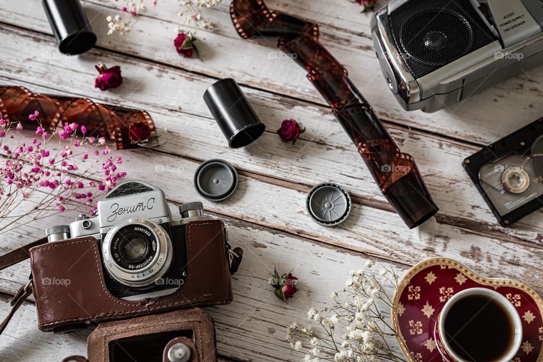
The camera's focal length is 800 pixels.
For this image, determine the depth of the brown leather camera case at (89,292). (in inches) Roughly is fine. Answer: 21
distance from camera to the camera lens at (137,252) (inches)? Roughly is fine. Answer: 21
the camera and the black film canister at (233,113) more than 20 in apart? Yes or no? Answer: yes
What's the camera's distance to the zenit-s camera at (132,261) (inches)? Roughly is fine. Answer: 21
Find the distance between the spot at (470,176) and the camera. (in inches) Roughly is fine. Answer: 24
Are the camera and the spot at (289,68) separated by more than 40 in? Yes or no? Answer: no
